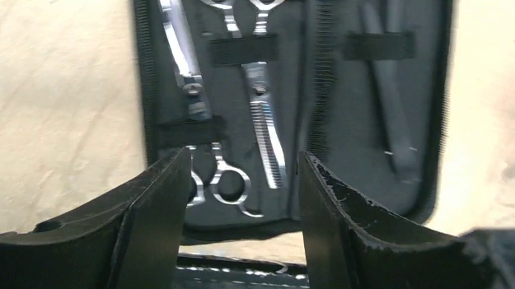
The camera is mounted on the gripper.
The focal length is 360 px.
Current distance from fingertips to the black zip case at pixel (308, 72)? Use centimeters.
=> 9.8 cm
